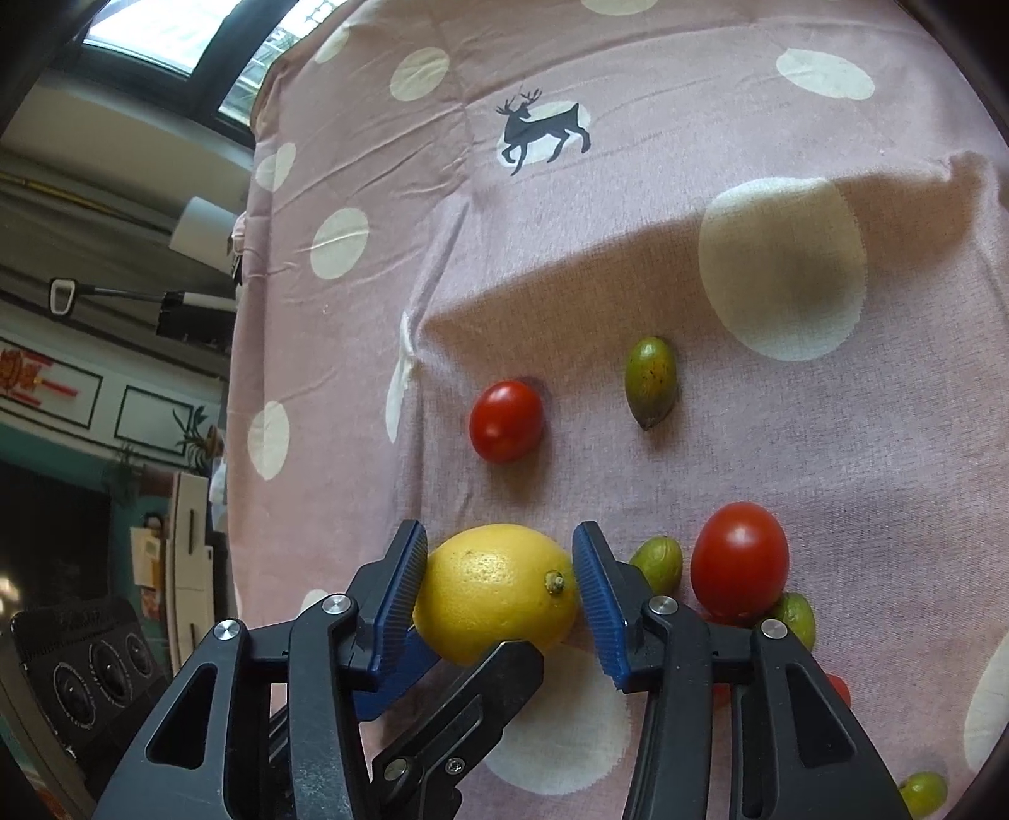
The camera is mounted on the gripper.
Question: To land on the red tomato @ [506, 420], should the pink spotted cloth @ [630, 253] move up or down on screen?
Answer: down

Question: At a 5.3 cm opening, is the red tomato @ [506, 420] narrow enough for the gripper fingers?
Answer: yes

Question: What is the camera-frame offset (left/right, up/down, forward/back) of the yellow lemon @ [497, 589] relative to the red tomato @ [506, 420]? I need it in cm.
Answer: left by 0.3 cm, down by 5.1 cm, back by 3.9 cm

